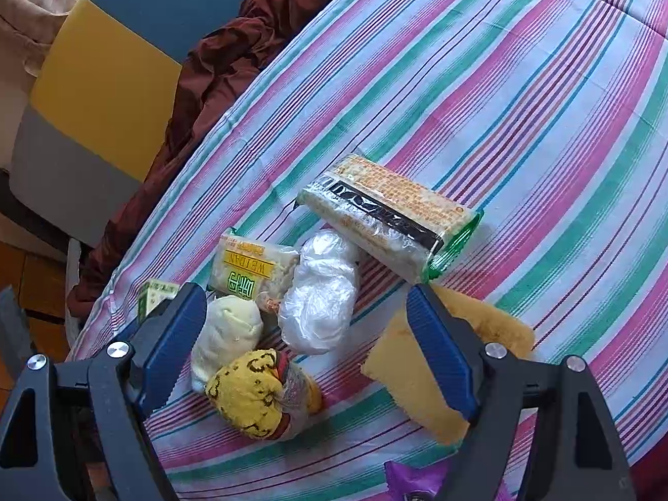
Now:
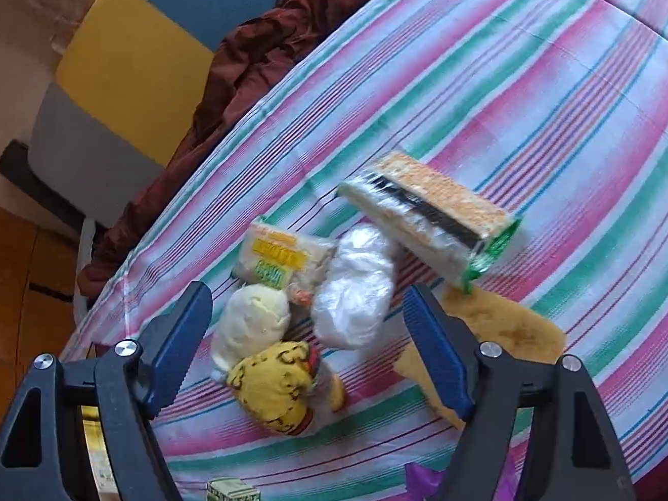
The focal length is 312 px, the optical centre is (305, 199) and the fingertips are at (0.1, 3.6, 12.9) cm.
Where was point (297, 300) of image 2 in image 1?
[267, 308]
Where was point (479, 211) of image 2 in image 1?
[437, 209]
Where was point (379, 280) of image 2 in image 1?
[341, 285]
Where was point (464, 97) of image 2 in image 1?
[422, 94]
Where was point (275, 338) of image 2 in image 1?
[249, 347]
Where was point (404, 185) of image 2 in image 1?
[361, 189]
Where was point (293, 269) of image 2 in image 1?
[262, 278]
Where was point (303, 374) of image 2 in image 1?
[273, 380]
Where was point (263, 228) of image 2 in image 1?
[233, 240]
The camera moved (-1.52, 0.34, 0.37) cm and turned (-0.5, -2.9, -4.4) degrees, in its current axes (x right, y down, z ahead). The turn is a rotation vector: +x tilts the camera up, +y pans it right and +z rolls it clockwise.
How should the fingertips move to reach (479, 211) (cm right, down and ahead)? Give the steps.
Match in image 1: (437, 209)
Lens distortion: too large to triangulate
Depth ≈ 14.5 cm
Right of the camera ≈ 9.1 cm
Down from the camera ≈ 0.6 cm
From the fingertips = (right, down, depth) − fingertips = (9.1, 0.6, 14.5) − (0.1, 3.6, 12.9) = (9.0, -3.0, 1.6) cm
Would closing now pinch that exact spot? no
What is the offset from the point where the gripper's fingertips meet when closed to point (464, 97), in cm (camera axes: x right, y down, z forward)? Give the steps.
Match in image 1: (422, 94)
Lens distortion: too large to triangulate
Depth ≈ 19.6 cm
Right of the camera ≈ 11.5 cm
Down from the camera ≈ -7.4 cm
From the fingertips = (right, down, depth) − fingertips = (11.5, -7.4, 19.6) − (0.1, 3.6, 12.9) = (11.4, -11.0, 6.7) cm
Would closing now pinch that exact spot? no
